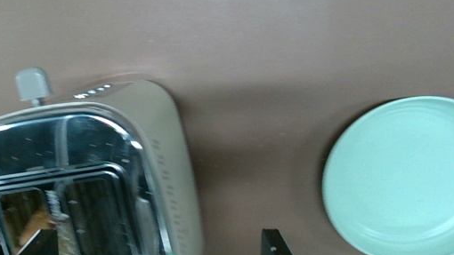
which way to nudge the arm for the pale green plate located at column 394, row 178, left or right
For the pale green plate located at column 394, row 178, it's right.
alignment move for the toaster located at column 89, row 164 in mm?
It needs 55 mm left and 14 mm up.
How far ahead, along the approach direction, is the pale green plate located at column 394, row 178 from the gripper fingers in mm?
231 mm in the pointing direction.
Moving forward 100 mm along where it's aimed, does the hand stay short of the toaster located at column 89, row 164?
No.
